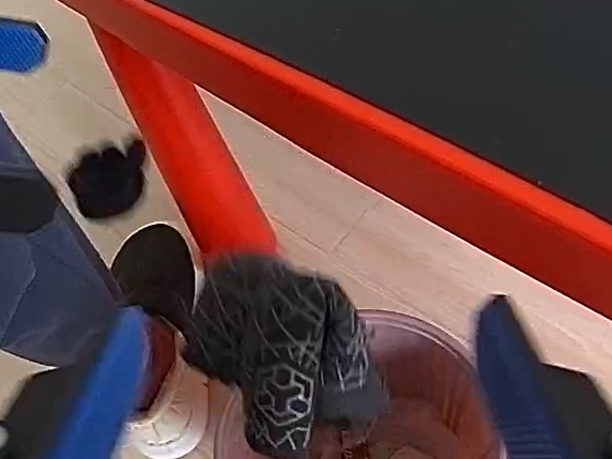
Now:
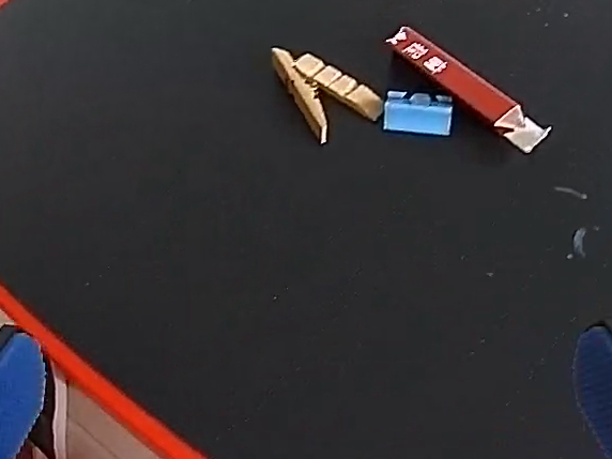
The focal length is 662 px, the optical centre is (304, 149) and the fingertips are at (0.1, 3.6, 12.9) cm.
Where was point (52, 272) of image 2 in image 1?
[293, 28]
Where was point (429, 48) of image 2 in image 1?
out of view
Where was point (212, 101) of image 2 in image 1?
out of view
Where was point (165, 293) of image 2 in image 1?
[417, 36]
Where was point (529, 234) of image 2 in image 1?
out of view
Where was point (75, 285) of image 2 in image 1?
[320, 36]
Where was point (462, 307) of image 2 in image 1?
out of view
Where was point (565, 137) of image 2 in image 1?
out of view
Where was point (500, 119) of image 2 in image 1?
out of view
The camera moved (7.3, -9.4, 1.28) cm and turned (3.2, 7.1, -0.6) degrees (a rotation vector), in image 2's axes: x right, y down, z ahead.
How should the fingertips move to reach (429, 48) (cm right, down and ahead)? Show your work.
In image 1: out of view, so can't triangulate
Estimated depth ~ 32.5 cm
Right of the camera ~ 6.3 cm
Down from the camera ~ -5.1 cm
Offset = (right, down, depth) - fingertips = (6.3, -5.1, 32.5) - (0.1, 3.6, 12.9) = (6.2, -8.7, 19.6) cm
Between the fingers? no
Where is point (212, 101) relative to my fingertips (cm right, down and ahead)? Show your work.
In image 1: out of view, so can't triangulate
Estimated depth ~ 33.7 cm
Right of the camera = (x - centre x) * depth / focal length = (212 - 304) * 33.7 / 662 = -4.7 cm
Down from the camera = (y - centre y) * depth / focal length = (101 - 149) * 33.7 / 662 = -2.4 cm
Offset = (right, down, depth) - fingertips = (-4.7, -2.4, 33.7) - (0.1, 3.6, 12.9) = (-4.8, -6.0, 20.8) cm
Between the fingers? no
